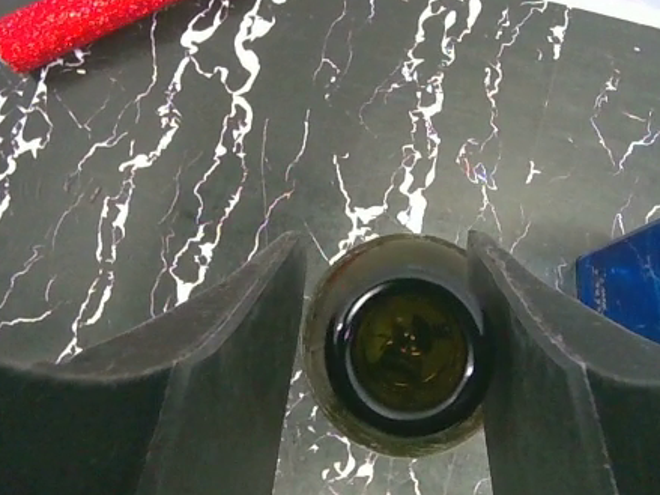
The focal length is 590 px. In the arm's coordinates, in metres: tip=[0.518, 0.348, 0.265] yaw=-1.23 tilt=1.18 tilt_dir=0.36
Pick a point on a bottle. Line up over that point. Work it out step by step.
Bottle: pixel (397, 363)
Going straight down, the gripper lands at: (405, 316)
Offset right in the picture: about 0.004 m
Offset up in the picture: about -0.027 m
Picture right, in the arm's axes = (cos(yaw), sin(yaw)) = (cos(-1.23), sin(-1.23)) = (0.334, -0.942)
Picture up, in the arm's axes = (-sin(yaw), cos(yaw)) = (0.942, 0.334)
Move = offset right * picture right + offset up * picture up = 0.004 * (0.334, -0.942) + (-0.027) * (0.942, 0.334) = (-0.024, -0.013) m
New position = tip + move = (0.518, 0.348) + (-0.024, -0.013) = (0.494, 0.335) m
Length of the move = sqrt((-0.024)^2 + (-0.013)^2) = 0.027 m
Lined up before moving (within 0.02 m)? 0.027 >= 0.02, so no
